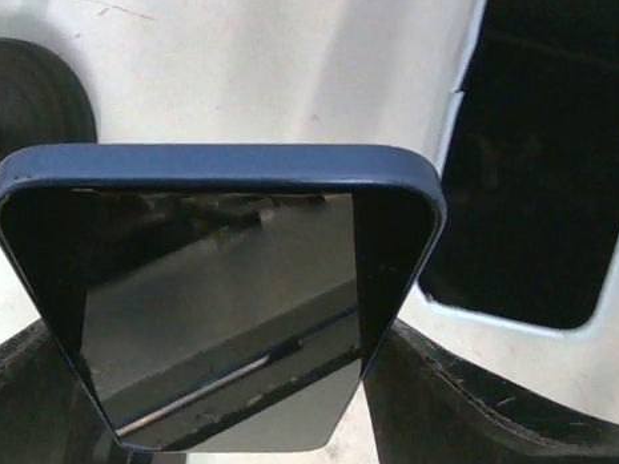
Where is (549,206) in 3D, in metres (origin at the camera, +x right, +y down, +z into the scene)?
(0.093, -0.010, 0.242)

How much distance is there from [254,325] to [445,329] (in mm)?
169

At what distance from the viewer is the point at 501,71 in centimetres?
24.1

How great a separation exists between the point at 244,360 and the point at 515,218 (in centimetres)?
15.5

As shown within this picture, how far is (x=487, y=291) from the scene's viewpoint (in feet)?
0.82

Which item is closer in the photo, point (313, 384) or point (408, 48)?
point (313, 384)

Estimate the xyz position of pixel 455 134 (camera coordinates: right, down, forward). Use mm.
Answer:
(59, -40, 248)

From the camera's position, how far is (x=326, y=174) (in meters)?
0.08

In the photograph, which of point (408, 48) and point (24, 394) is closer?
point (24, 394)

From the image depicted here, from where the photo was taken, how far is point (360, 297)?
0.11m

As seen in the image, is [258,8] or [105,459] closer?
[105,459]

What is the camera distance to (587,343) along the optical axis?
10.06 inches

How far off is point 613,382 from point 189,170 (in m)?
0.24

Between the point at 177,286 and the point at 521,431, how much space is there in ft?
0.19

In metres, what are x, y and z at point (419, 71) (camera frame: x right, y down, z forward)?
(0.046, -0.069, 0.258)

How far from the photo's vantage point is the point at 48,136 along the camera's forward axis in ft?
0.93

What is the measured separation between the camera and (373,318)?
4.57 inches

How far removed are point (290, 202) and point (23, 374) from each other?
0.195ft

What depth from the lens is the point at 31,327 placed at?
12.1 cm

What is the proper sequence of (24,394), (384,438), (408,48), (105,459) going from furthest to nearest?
(408,48) > (105,459) > (384,438) > (24,394)

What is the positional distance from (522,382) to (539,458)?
21.0 cm

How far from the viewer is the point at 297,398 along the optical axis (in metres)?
0.15

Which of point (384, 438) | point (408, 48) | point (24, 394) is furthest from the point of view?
point (408, 48)
